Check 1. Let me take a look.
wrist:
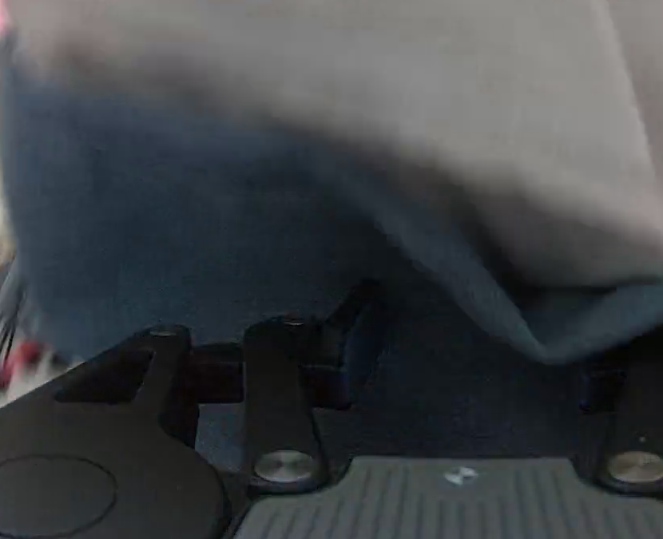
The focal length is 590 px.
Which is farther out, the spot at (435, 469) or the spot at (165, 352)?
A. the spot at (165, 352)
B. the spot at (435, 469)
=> A
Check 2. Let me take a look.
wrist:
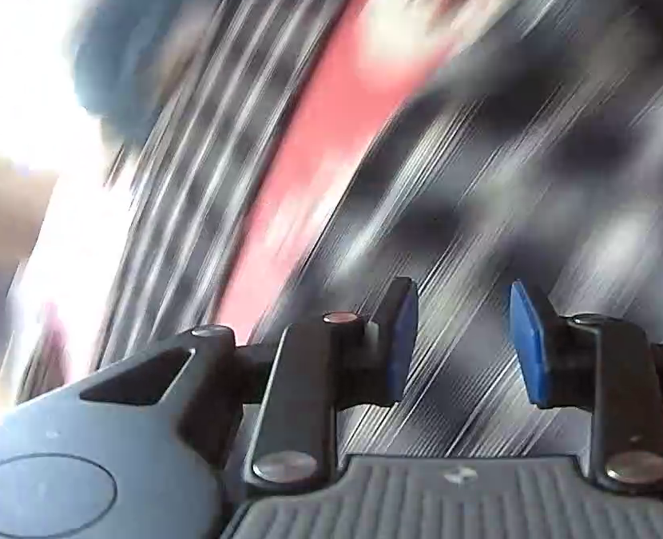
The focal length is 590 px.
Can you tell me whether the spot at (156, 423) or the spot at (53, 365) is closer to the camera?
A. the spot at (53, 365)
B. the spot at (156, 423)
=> B
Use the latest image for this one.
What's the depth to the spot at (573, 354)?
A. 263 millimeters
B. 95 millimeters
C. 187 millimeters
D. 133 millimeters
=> B
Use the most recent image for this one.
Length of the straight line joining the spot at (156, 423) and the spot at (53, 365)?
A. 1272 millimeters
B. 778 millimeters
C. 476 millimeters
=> B
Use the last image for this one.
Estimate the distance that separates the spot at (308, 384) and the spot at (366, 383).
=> 17 millimeters
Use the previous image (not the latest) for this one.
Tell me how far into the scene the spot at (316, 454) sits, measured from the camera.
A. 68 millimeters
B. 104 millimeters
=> A
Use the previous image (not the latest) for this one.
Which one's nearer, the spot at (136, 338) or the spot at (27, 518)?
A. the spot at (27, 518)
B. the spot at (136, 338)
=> A
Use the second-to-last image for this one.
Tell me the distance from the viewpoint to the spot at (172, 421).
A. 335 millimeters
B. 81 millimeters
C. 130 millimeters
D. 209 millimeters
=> B
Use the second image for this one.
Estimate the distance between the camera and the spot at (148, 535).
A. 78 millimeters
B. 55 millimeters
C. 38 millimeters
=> B
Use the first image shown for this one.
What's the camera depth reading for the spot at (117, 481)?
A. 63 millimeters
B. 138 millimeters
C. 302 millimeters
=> A
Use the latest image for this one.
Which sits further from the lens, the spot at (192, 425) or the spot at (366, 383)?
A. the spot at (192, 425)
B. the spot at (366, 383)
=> B
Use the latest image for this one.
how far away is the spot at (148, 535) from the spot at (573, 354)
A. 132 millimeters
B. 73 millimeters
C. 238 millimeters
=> B
